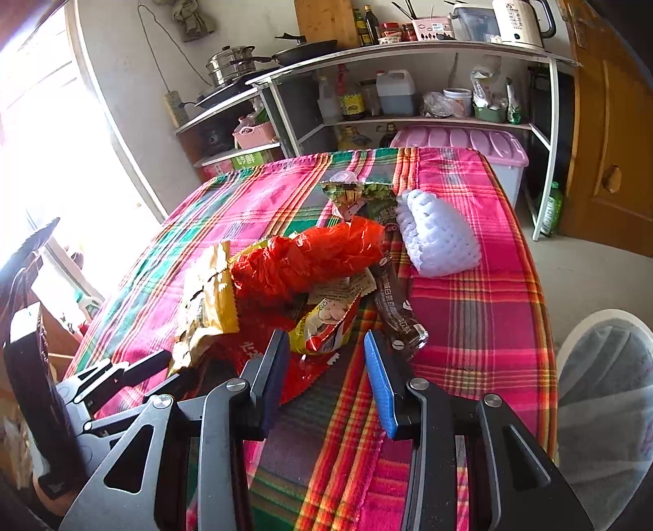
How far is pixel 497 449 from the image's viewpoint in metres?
0.044

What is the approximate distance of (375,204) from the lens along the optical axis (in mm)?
198

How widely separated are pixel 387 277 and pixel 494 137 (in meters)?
1.023

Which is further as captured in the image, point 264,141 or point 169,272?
point 264,141

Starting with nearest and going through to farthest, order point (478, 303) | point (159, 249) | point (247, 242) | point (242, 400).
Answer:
point (242, 400), point (478, 303), point (247, 242), point (159, 249)

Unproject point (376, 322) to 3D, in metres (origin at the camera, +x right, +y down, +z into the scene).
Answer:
(0.036, 0.034, 0.172)

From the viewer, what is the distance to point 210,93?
2.890ft

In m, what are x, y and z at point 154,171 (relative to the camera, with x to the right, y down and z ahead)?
(-0.931, -0.563, 1.056)

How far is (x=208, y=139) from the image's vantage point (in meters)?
1.161

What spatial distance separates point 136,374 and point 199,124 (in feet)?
4.709

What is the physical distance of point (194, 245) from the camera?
0.331 metres

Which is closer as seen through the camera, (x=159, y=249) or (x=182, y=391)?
(x=182, y=391)

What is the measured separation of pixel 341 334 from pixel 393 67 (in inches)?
48.12

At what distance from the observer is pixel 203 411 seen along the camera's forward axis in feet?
0.204

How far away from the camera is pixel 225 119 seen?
1.074 meters

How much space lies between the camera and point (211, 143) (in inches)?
46.03

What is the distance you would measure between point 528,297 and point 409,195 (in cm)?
12.0

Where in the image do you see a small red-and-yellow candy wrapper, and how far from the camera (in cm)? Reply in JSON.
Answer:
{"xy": [327, 323], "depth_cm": 14.4}
